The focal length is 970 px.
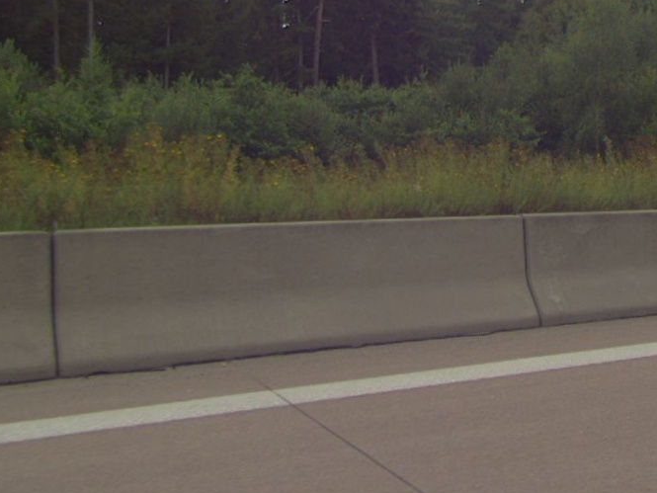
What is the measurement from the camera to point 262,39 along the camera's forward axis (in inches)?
3025

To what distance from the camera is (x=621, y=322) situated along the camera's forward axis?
728 cm

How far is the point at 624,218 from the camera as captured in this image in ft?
26.3

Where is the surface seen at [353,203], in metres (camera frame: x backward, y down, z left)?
(-7.22, -0.31, -0.19)

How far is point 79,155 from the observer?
25.4ft

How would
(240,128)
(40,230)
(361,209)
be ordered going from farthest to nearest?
(240,128)
(361,209)
(40,230)

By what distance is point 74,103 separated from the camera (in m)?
42.3

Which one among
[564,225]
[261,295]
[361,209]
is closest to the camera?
[261,295]

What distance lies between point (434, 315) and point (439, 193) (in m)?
1.01

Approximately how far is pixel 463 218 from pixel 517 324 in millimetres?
857

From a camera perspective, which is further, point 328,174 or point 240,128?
point 240,128

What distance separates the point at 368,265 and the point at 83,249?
1.95 metres

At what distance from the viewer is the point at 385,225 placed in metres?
7.09

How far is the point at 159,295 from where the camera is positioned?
6.41 meters

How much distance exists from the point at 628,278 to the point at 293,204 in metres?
2.97

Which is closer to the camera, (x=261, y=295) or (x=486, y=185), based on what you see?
(x=261, y=295)

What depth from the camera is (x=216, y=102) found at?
4612 centimetres

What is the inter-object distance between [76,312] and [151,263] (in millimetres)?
535

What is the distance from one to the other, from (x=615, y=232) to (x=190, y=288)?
362 cm

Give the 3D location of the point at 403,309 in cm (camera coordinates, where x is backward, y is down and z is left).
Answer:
(-701, 43, -54)

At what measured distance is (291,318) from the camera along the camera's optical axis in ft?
21.9

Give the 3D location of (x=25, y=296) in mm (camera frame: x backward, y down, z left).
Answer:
(-6068, 269, 1782)

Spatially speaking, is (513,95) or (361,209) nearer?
(361,209)
